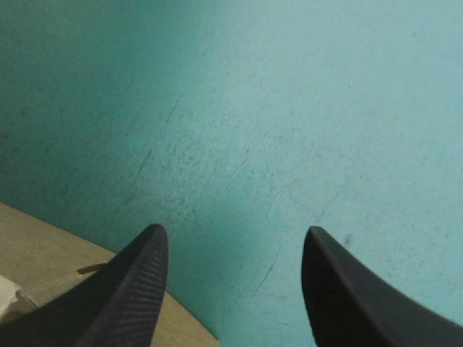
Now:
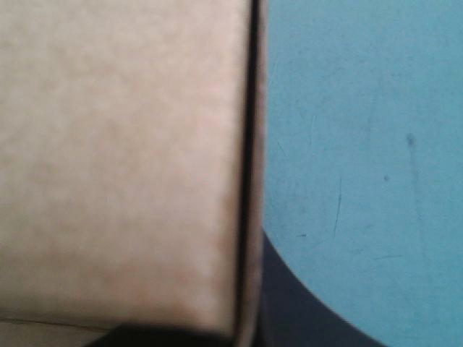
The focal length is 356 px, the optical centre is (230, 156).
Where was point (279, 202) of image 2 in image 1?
[224, 255]
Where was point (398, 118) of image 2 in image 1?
[347, 218]
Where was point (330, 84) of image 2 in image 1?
[306, 169]
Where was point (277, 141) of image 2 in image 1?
[242, 204]
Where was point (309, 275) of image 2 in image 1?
[224, 318]
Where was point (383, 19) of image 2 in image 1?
[379, 120]
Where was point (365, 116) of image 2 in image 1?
[321, 207]
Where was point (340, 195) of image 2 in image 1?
[272, 266]
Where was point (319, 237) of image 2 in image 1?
[243, 293]
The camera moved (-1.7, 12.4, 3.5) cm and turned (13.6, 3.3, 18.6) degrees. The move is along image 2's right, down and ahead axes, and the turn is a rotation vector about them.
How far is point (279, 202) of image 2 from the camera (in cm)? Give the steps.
Same point in image 1: (224, 255)
Lens distortion: small
Corrected for the turn = (224, 255) rotated by (-13.6, -3.3, -18.6) degrees = (252, 353)
Disparity in y = 353 - 202 = 151 px
Pixels from centre = 353 - 156 = 197 px
Depth = (focal length * move down - pixels from centre * move ahead) / disparity = (356 * 12.4 - 197 * 3.5) / 151 = (4414.4 - 689.5) / 151 = 3724.9 / 151 = 24.7 cm
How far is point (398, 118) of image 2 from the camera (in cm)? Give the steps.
Same point in image 1: (347, 218)
Lens distortion: small
Corrected for the turn = (347, 218) rotated by (-13.6, -3.3, -18.6) degrees = (359, 266)
Disparity in y = 266 - 118 = 148 px
Pixels from centre = 266 - 156 = 110 px
Depth = (focal length * move down - pixels from centre * move ahead) / disparity = (356 * 12.4 - 110 * 3.5) / 148 = (4414.4 - 385) / 148 = 4029.4 / 148 = 27.2 cm
